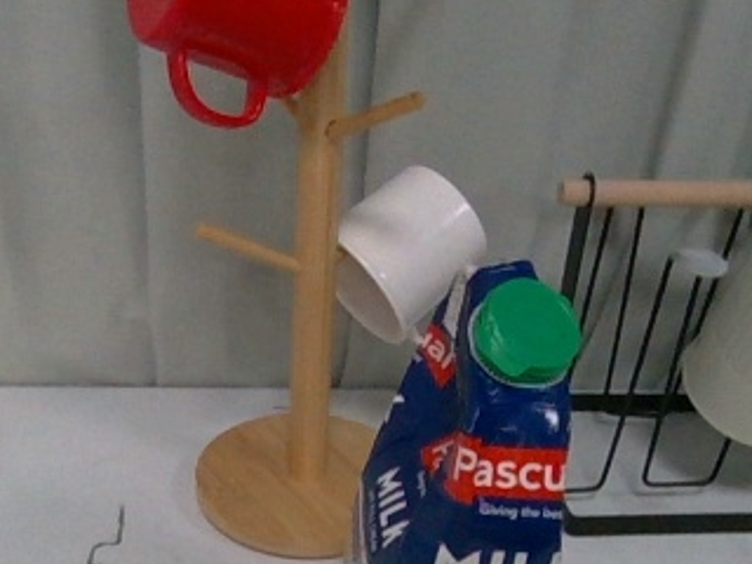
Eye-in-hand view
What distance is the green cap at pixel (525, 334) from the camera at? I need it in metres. 0.27m.
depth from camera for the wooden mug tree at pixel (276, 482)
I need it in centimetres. 53cm.
